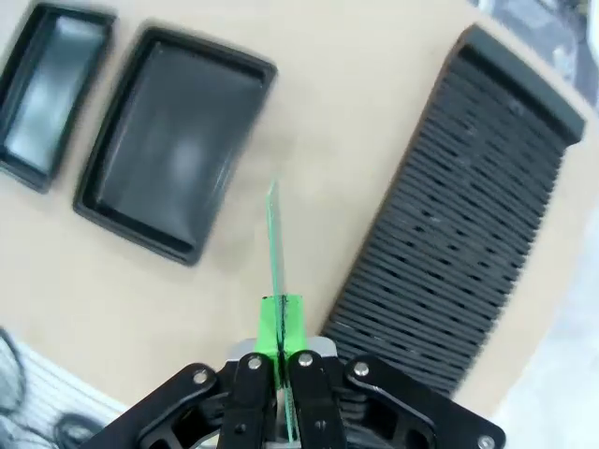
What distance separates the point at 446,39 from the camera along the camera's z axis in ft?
0.990

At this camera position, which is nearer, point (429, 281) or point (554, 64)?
point (429, 281)

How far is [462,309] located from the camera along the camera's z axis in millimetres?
321

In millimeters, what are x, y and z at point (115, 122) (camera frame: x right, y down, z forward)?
(-174, -103, 276)

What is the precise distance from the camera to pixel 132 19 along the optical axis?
0.271m

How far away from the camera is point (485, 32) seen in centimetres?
25.6

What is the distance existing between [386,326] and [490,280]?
12.7 cm

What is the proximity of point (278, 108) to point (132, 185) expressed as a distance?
15.7cm

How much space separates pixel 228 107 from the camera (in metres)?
0.293

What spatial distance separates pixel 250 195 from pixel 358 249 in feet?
0.378

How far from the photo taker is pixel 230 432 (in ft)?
0.244

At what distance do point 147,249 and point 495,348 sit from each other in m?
0.403

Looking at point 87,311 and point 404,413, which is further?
point 87,311

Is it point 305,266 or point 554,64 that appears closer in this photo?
point 305,266

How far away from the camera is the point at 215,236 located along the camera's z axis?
31.2 cm

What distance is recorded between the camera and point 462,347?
1.084 feet

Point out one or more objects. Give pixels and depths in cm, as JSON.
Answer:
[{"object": "BCB", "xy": [275, 242], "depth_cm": 31.6}]

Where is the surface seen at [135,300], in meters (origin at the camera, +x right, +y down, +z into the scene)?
(-0.170, 0.071, 0.316)
